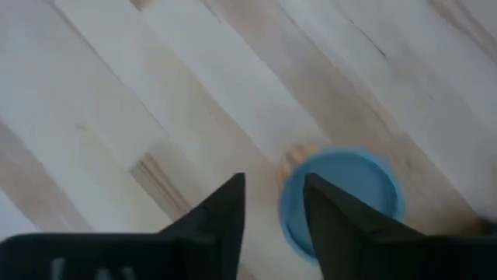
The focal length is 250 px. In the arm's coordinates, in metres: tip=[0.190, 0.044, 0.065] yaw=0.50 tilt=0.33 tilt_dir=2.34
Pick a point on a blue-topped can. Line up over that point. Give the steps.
Blue-topped can: at (359, 177)
Going straight down, the gripper lands at: (274, 161)
Error right in the picture ≈ 0.060 m
Error up in the picture ≈ -0.010 m
Picture right, in the arm's axes = (cos(yaw), sin(yaw)) = (cos(0.50), sin(0.50)) = (0.878, 0.479)
Picture up, in the arm's axes = (-sin(yaw), cos(yaw)) = (-0.479, 0.878)
Move = error right × picture right + error up × picture up = 0.060 × (0.878, 0.479) + (-0.010) × (-0.479, 0.878) = (0.057, 0.020) m
Goal = tip + move = (0.190, 0.044) + (0.057, 0.020) = (0.247, 0.064) m
Length of the move = √(0.057² + 0.020²) = 0.060 m
Already lined up (within 0.02 m)? 0.060 ≥ 0.02, so no
